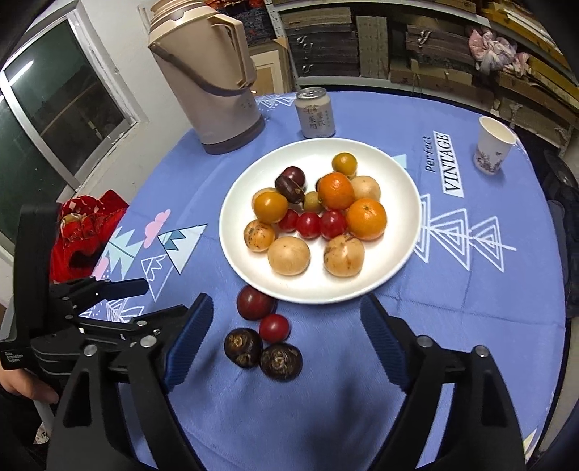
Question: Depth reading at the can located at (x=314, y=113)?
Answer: 334 millimeters

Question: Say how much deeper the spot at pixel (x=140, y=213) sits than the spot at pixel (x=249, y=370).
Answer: 203 millimeters

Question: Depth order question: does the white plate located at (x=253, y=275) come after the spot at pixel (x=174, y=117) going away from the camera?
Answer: No

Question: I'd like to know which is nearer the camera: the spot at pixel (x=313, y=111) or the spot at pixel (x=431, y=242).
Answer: The spot at pixel (x=431, y=242)

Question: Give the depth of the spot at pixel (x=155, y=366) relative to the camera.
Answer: 61 millimeters

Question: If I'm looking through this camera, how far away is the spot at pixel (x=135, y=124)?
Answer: 1036 millimeters

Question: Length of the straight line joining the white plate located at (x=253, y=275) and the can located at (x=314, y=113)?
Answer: 282 millimeters

